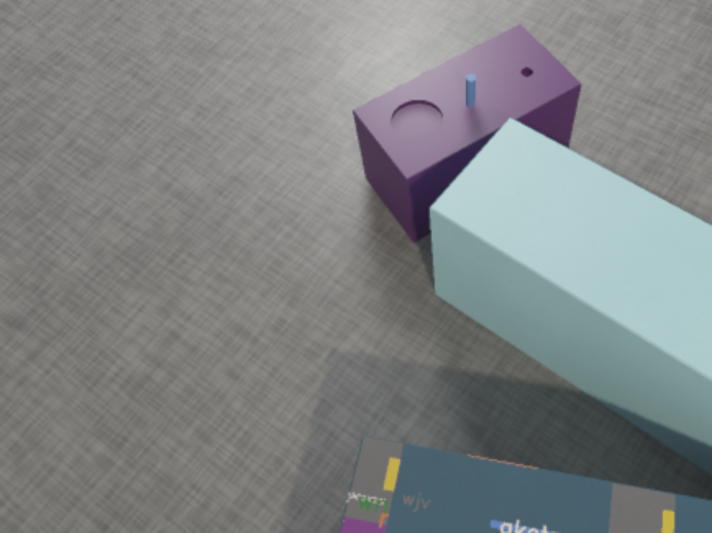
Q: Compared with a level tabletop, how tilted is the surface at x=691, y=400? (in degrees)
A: 90
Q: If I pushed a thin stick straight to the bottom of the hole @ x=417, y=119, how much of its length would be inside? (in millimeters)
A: 3
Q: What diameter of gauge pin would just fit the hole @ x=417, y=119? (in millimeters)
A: 30
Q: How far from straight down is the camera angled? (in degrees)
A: 30
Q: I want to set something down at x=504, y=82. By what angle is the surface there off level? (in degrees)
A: 0
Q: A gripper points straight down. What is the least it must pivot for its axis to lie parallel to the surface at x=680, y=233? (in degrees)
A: 90
